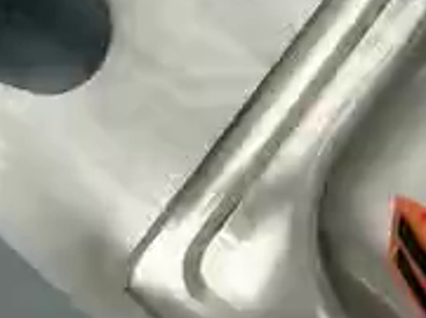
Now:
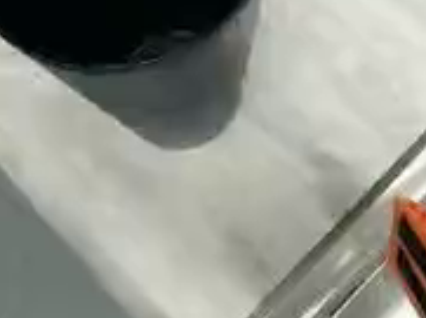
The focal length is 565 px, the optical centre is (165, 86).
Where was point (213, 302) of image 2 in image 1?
[106, 236]
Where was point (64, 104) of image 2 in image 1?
out of view
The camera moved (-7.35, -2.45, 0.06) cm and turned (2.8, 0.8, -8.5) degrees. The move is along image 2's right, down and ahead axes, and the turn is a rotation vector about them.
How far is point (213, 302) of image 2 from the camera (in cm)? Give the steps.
In image 1: (106, 236)
Lens distortion: small
Corrected for the turn = (106, 236) rotated by (-2.8, -0.8, 8.5) degrees = (73, 255)
Shift in x = 73 - 213 = -140 px
Pixels from centre = 73 - 165 = -92 px
Depth = (focal length * move right - pixels from centre * move ahead) / shift = (565 * (-7.35) - (-92) * 0.06) / (-140) = (-4152.75 - (-5.52)) / (-140) = -4147.23 / (-140) = 29.6 cm
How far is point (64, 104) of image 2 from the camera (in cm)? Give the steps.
In image 1: out of view, so can't triangulate
Depth by eye ~ 33.9 cm
